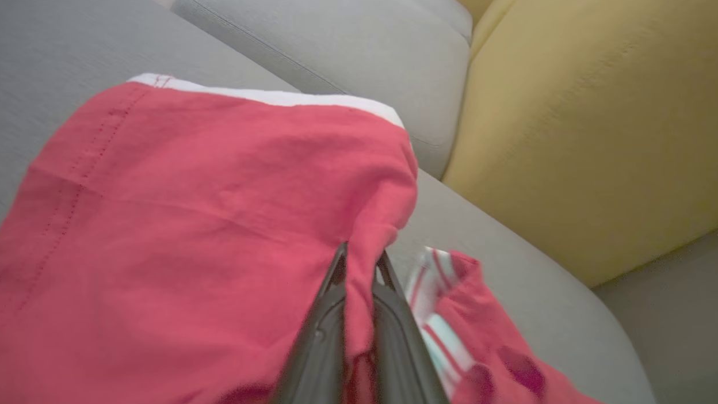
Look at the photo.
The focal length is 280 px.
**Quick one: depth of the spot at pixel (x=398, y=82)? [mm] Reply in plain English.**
Estimated at 560 mm.

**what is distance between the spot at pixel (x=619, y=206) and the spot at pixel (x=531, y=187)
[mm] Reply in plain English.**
Around 110 mm.

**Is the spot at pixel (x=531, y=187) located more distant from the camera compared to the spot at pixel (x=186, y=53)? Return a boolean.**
True

